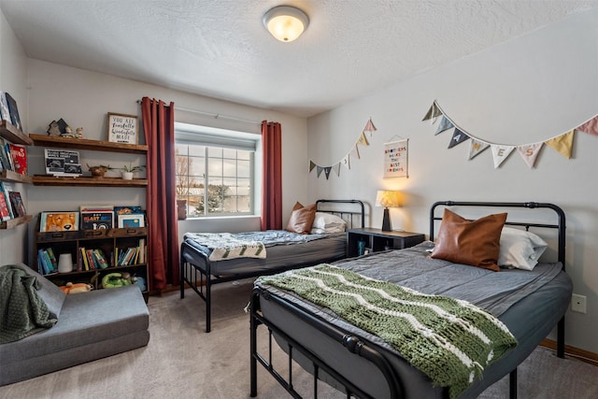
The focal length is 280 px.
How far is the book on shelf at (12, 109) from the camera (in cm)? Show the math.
Edge pixels: (4, 92), (20, 130)
Physical size: about 32.5 cm
Size in pixels = sqrt((20 - 4)^2 + (130 - 92)^2) = 41 px
Distance from the camera = focal length * physical size / size in pixels = 280 * 32.5 / 41 = 222.0 cm
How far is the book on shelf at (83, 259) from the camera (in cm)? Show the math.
Edge pixels: (81, 247), (85, 270)
Physical size: about 23.0 cm
Size in pixels = sqrt((85 - 81)^2 + (270 - 247)^2) = 23 px
Distance from the camera = focal length * physical size / size in pixels = 280 * 23.0 / 23 = 280.0 cm
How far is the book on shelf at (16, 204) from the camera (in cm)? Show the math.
Edge pixels: (14, 191), (20, 217)
Physical size: about 20.5 cm
Size in pixels = sqrt((20 - 14)^2 + (217 - 191)^2) = 27 px
Distance from the camera = focal length * physical size / size in pixels = 280 * 20.5 / 27 = 212.6 cm
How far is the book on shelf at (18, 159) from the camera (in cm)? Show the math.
Edge pixels: (18, 144), (20, 173)
Physical size: about 24.4 cm
Size in pixels = sqrt((20 - 18)^2 + (173 - 144)^2) = 29 px
Distance from the camera = focal length * physical size / size in pixels = 280 * 24.4 / 29 = 235.6 cm
